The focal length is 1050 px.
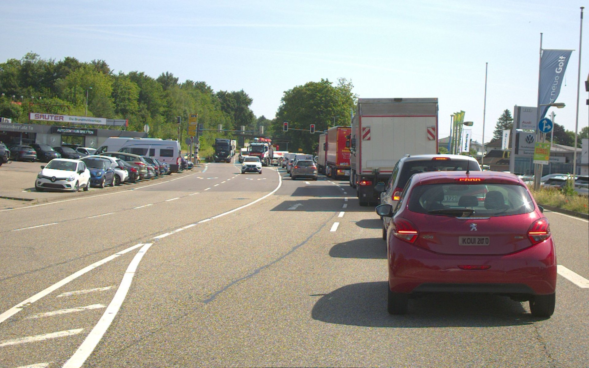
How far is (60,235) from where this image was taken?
2158 cm

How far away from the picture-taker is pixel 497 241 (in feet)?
33.3

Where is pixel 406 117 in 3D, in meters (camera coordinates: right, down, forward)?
(3.75, -2.05, 34.47)

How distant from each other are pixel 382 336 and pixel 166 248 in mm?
9663

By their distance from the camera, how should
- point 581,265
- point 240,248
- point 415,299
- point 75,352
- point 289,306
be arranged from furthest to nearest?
point 240,248
point 581,265
point 289,306
point 415,299
point 75,352

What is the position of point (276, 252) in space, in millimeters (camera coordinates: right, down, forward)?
(-268, 1232, 17993)

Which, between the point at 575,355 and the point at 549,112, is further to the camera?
the point at 549,112

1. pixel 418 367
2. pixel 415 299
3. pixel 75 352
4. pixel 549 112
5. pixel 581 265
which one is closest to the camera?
pixel 418 367

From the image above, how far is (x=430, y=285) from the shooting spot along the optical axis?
10.1 meters

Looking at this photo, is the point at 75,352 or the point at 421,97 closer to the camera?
the point at 75,352

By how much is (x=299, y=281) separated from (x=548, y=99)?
3773 cm

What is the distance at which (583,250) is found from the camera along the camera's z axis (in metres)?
19.4

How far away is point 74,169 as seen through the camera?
150 feet

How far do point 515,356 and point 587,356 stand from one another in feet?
2.03

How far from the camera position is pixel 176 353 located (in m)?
8.55

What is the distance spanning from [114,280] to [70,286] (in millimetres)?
766

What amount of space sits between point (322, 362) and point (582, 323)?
332 centimetres

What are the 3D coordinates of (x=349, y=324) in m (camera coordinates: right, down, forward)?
(0.56, 1.40, 10.24)

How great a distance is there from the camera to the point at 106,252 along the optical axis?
1771 cm

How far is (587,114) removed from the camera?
41.2 metres

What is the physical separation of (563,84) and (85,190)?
2232 centimetres

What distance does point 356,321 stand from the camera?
10412mm

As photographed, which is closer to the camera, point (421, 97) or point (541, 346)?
point (541, 346)
